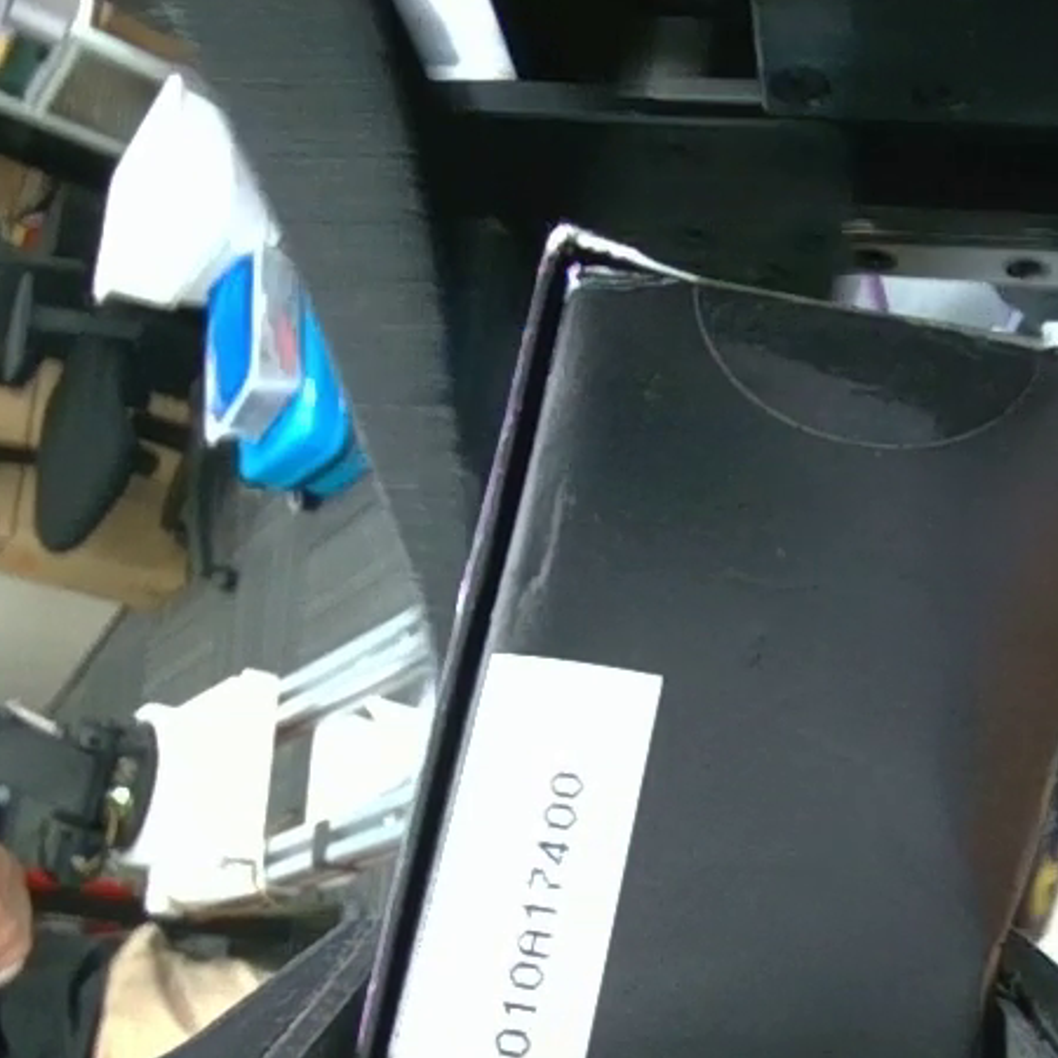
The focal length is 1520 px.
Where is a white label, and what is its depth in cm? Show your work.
Position in the image: (504, 922)
Opposite edges: (423, 896), (612, 933)
Size in pixels = √((612 - 423)² + (933 - 896)²) = 193 px
True size ≈ 1.5 cm
Distance = focal length · true size / size in pixels = 1520 · 1.5 / 193 = 11.8 cm
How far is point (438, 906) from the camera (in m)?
0.116
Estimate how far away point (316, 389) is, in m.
2.781
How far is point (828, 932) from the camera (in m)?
0.115
